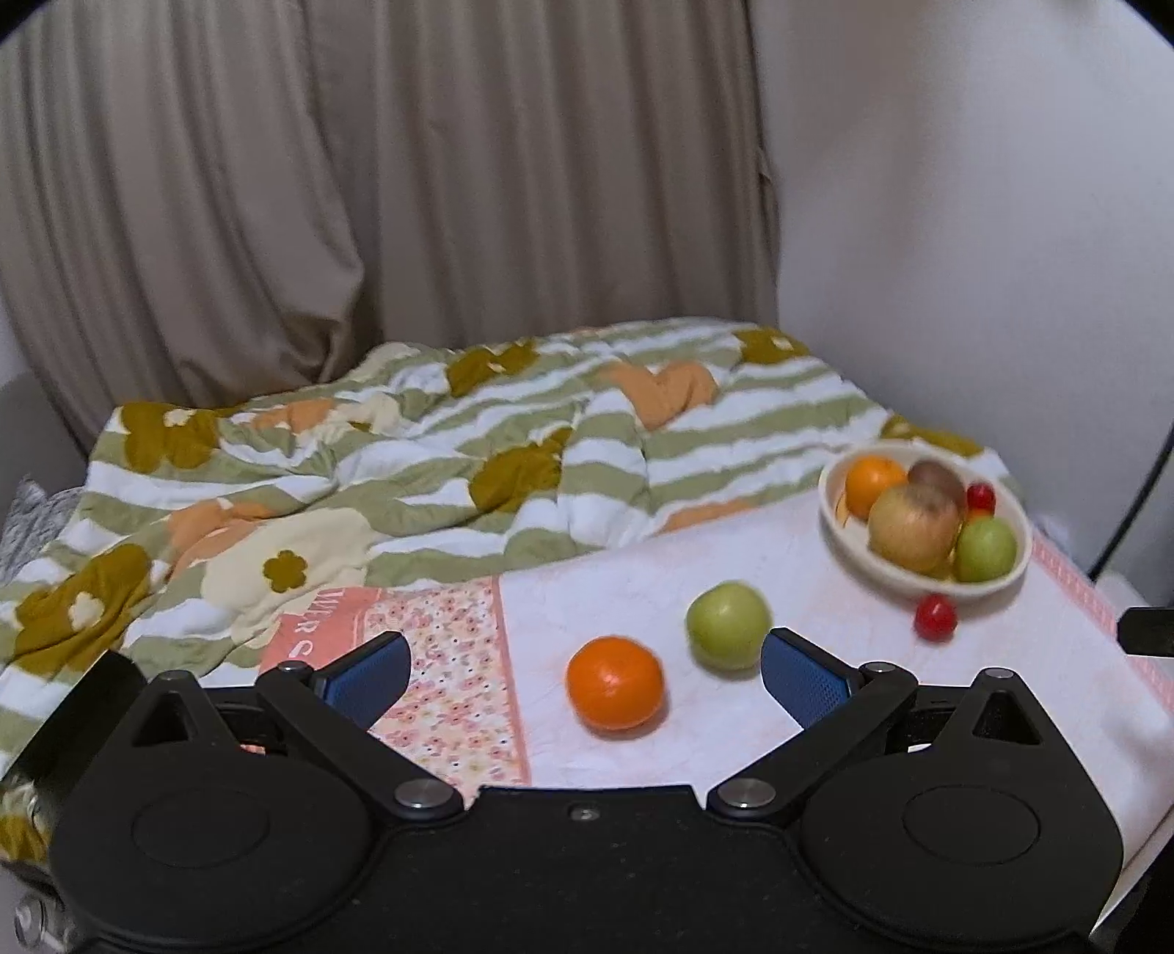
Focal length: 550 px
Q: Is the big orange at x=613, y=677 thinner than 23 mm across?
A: no
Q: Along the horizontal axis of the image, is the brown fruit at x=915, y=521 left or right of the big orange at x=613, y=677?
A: right
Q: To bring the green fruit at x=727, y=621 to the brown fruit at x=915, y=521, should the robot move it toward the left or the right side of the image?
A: right
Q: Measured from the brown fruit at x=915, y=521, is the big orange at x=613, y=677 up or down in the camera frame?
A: down
